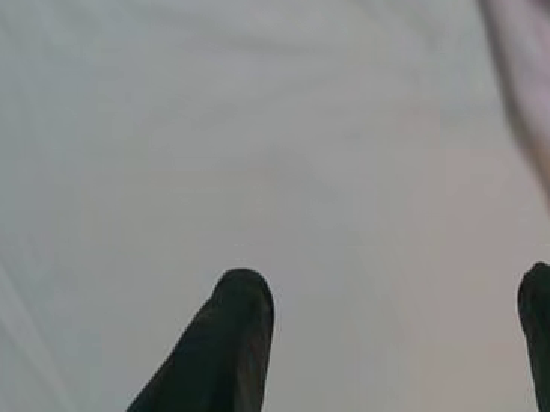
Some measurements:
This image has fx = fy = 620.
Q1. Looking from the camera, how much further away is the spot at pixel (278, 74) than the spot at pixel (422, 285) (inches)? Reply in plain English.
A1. It's 2.5 inches deeper.

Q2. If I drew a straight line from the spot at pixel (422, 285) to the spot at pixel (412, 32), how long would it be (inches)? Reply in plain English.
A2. roughly 5.3 inches

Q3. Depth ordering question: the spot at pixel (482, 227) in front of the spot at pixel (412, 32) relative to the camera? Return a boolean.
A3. True

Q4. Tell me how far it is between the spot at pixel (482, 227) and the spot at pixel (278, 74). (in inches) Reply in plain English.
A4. The distance is about 5.1 inches.

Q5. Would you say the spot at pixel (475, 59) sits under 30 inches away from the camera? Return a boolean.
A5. True

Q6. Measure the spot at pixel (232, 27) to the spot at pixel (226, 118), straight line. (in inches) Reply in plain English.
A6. roughly 2.3 inches

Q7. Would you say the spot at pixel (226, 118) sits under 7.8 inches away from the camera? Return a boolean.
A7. False

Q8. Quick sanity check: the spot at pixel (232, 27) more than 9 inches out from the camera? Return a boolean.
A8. True

